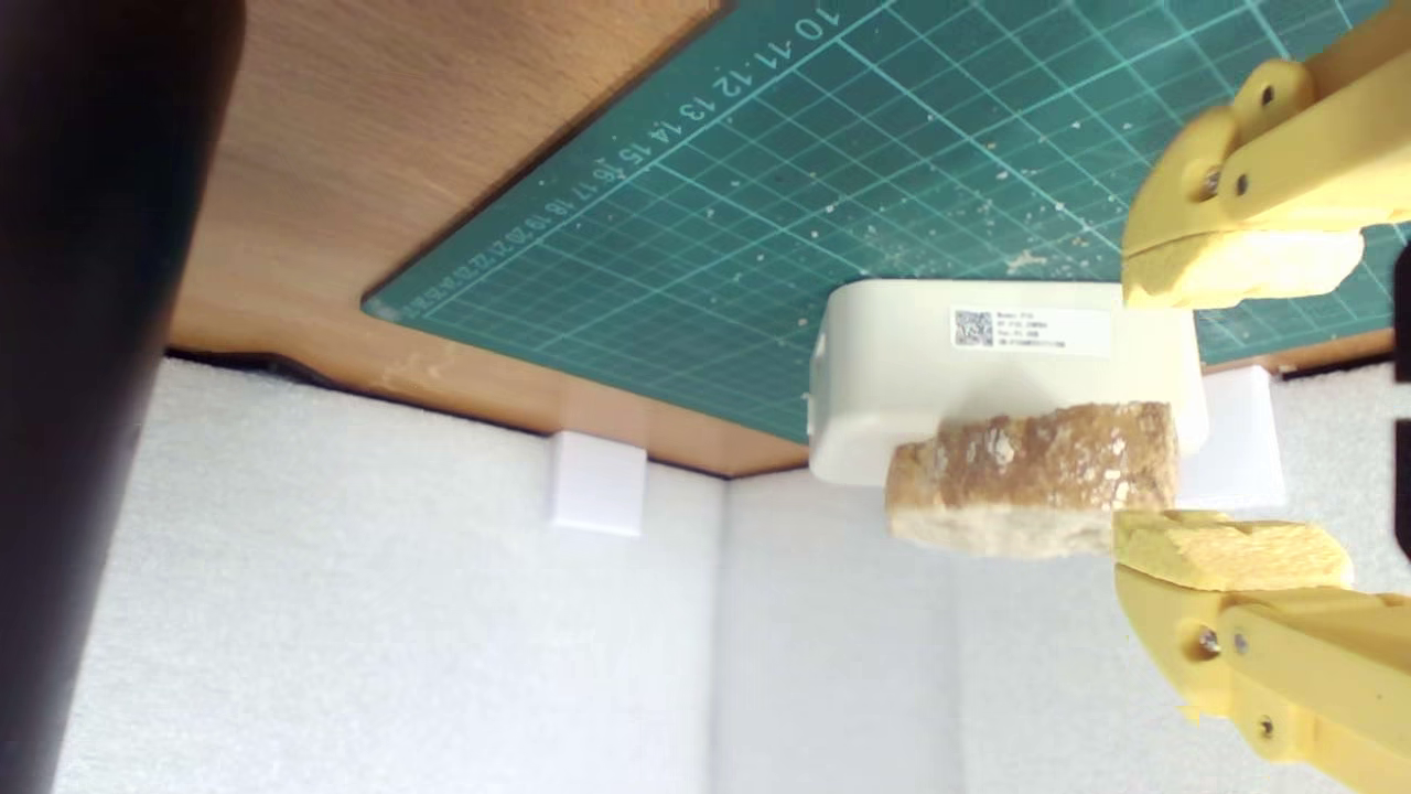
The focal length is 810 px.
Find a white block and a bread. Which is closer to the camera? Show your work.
White block: at (600, 467), depth ≈ 58.7 cm
Bread: at (1006, 489), depth ≈ 25.8 cm
Depths: 25.8 < 58.7
Answer: bread
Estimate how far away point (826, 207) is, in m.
0.274
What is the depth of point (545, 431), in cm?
57.4
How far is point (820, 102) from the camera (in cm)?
22.5
